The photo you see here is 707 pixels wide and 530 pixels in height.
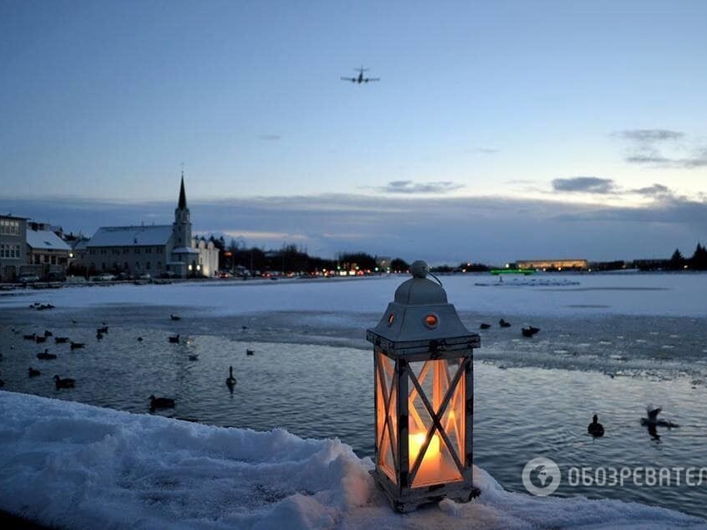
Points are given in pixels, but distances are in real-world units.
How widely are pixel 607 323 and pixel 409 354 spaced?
33944 mm

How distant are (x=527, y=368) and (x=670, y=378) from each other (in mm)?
4363

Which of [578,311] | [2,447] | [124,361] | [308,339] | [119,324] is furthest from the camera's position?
[578,311]

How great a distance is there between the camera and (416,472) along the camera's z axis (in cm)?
595

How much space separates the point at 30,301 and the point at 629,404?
56.7m

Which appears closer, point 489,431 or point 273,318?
point 489,431

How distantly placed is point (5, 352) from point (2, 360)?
8.23 ft

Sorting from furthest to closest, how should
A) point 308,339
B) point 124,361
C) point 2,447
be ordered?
point 308,339
point 124,361
point 2,447

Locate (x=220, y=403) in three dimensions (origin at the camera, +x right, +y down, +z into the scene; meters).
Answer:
(-3.53, 3.68, 15.30)

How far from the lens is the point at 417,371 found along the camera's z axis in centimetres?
664

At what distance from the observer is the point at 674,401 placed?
1497cm

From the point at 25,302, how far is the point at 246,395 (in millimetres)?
48261

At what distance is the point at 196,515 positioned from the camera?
6272mm

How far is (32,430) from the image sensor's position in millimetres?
8736

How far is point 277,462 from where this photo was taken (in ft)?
25.3

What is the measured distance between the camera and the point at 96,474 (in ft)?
23.6

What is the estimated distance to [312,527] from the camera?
221 inches

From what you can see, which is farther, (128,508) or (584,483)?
(584,483)

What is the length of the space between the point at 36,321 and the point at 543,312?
3648 centimetres

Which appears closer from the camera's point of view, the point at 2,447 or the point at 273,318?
the point at 2,447

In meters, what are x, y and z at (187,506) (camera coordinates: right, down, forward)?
(-1.87, 2.72, 6.49)

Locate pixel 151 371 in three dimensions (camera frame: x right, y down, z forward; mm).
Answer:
(-6978, 3708, 19968)

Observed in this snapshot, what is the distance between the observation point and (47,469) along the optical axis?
285 inches
